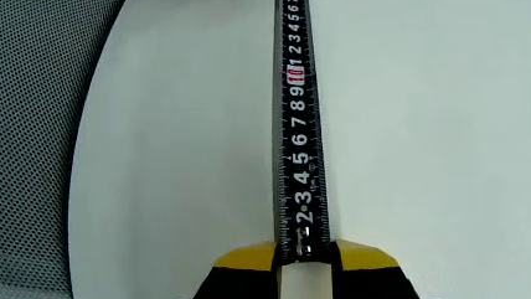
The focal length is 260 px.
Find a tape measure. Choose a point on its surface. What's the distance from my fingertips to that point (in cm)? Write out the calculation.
Where the fingertips would meet: pixel (306, 240), depth: about 12.5 cm
Tape measure: pixel (302, 194), depth: about 12.4 cm
Ahead = object depth - fingertip depth = 12.4 - 12.5 = -0.1 cm
Right of the fingertips: about -0.2 cm
Down from the fingertips: about -2.6 cm
Straight-line distance = sqrt(ahead^2 + right^2 + down^2) = sqrt((-0.1)^2 + (-0.2)^2 + (-2.6)^2) = 2.6 cm
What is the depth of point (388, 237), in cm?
12.7
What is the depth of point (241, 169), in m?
0.145
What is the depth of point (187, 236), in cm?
13.0
